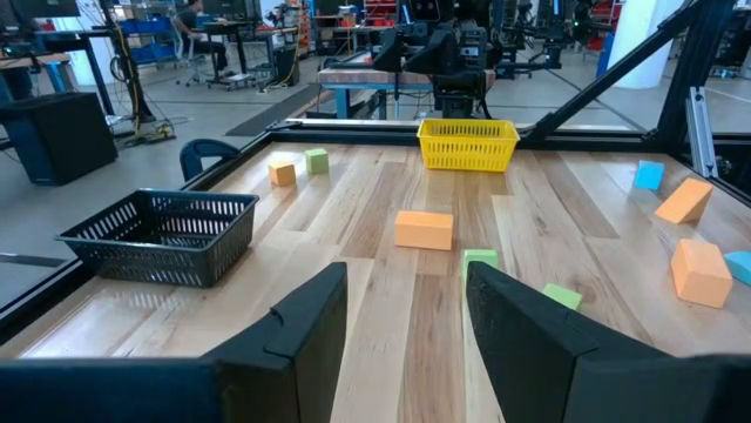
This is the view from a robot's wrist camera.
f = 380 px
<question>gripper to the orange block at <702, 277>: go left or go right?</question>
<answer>Right</answer>
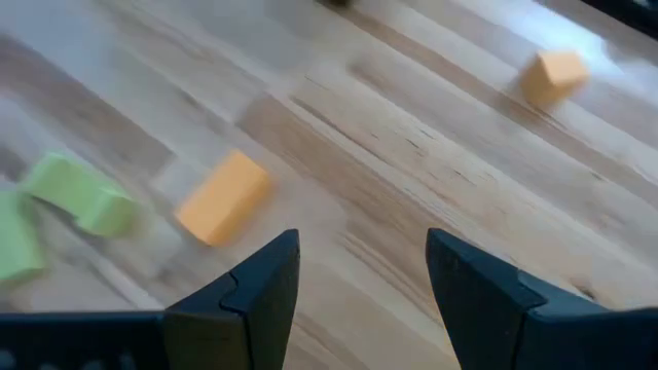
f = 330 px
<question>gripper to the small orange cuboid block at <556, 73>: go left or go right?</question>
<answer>Right</answer>
